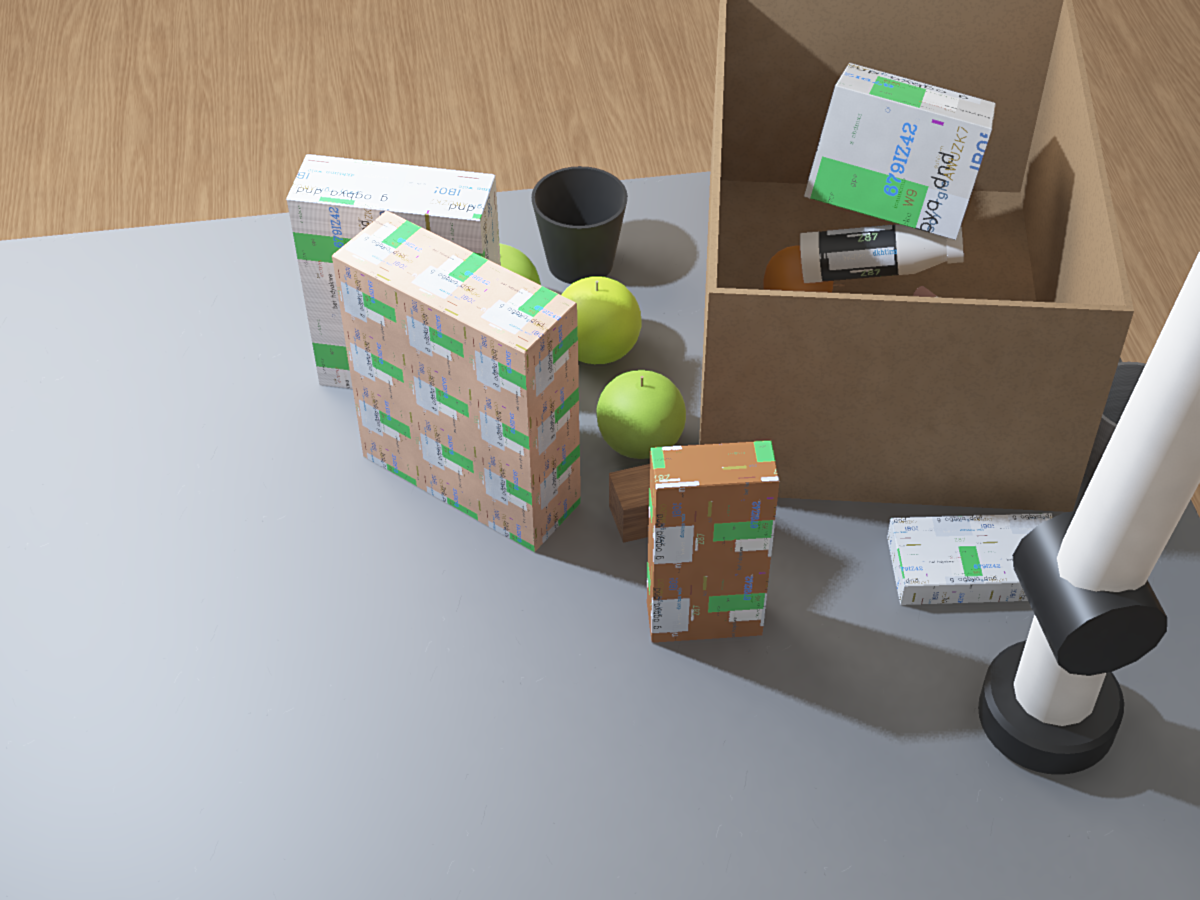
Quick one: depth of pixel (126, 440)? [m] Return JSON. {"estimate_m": 1.45}
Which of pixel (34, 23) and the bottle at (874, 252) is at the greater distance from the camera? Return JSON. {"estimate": "pixel (34, 23)"}
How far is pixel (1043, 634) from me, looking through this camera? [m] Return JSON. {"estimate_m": 1.16}
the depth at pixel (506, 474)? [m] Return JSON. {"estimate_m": 1.32}
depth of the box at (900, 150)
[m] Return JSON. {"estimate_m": 1.40}
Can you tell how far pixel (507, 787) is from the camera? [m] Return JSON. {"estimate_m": 1.22}
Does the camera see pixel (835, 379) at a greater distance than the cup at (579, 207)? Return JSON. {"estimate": false}
